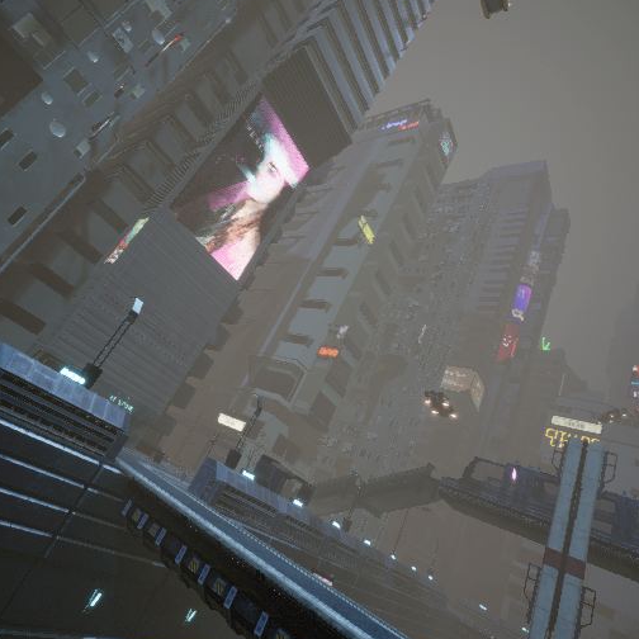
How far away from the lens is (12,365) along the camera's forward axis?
13556 mm

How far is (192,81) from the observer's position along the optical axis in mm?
35621

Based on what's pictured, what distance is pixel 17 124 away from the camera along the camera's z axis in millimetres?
22654

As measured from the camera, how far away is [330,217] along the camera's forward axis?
69.9 metres

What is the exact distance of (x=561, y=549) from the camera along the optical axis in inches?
1081

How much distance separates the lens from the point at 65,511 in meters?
14.6

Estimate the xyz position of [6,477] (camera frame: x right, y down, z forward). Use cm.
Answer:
(-1062, 537, 1311)

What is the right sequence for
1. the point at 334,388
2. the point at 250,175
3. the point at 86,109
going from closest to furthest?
the point at 86,109 → the point at 250,175 → the point at 334,388

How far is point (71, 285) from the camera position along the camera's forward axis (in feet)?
89.1

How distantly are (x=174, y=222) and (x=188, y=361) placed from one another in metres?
10.5

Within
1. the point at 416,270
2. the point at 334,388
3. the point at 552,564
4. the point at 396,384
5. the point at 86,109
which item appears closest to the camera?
the point at 86,109

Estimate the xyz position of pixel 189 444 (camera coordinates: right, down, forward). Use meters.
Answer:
(-17.73, 17.00, 53.93)

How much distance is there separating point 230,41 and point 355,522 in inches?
2334

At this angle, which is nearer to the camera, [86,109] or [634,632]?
[86,109]

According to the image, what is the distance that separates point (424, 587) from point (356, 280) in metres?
39.0

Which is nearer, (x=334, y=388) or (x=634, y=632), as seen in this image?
(x=334, y=388)

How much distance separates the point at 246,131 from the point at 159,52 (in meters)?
25.8

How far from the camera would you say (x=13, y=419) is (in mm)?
13489

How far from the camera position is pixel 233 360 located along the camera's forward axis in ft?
196

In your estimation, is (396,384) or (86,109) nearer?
(86,109)

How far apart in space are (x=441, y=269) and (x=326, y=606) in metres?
73.4

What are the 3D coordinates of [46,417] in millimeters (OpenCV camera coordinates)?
(-10051, 3619, 14298)

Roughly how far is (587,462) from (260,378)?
37.5 m
